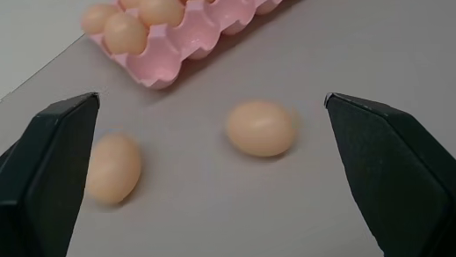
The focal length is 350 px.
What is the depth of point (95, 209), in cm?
24.2
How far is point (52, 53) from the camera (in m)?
0.383
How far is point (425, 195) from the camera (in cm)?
6.3
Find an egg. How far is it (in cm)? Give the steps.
Pixel: (115, 161)
Endpoints: (109, 204), (120, 133)
Size in the image = sqrt((120 - 109)^2 + (204 - 133)^2) = 72 px
Actual size: about 4.9 cm
Depth = focal length * actual size / size in the image = 350 * 4.9 / 72 = 23.8 cm
